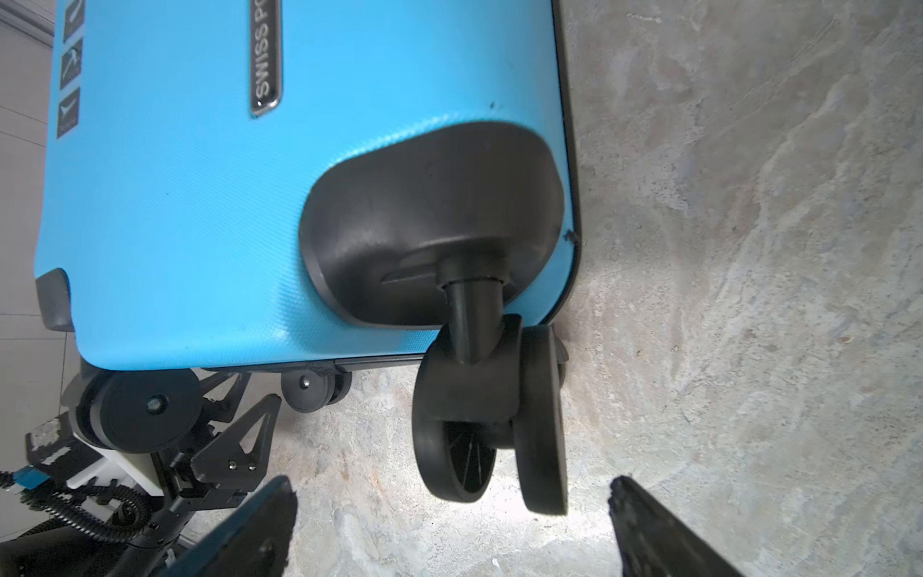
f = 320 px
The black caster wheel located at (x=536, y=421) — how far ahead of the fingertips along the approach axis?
0.6 centimeters
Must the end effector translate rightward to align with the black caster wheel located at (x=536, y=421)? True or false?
true
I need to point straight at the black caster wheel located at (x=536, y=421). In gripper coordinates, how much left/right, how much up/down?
2.7 centimeters right, then 2.1 centimeters up
